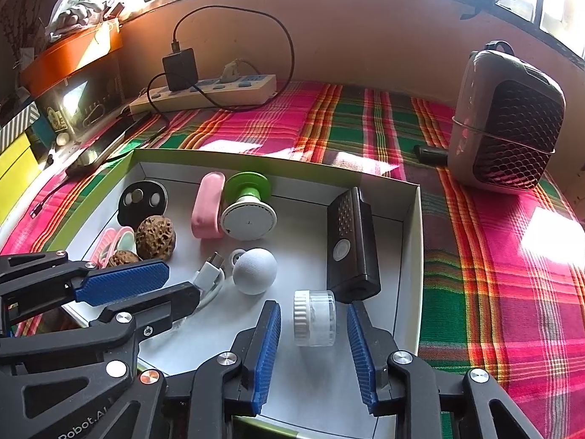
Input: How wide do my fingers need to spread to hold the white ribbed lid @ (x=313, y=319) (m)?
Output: 0.019 m
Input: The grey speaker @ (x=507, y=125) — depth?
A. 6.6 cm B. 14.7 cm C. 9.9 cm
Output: B. 14.7 cm
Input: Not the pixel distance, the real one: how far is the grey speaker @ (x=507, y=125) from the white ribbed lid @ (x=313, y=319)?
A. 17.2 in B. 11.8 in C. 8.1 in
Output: C. 8.1 in
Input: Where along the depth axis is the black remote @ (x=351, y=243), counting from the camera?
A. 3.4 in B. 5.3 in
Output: B. 5.3 in
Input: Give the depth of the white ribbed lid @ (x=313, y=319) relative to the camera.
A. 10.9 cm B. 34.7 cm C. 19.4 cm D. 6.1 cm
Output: A. 10.9 cm
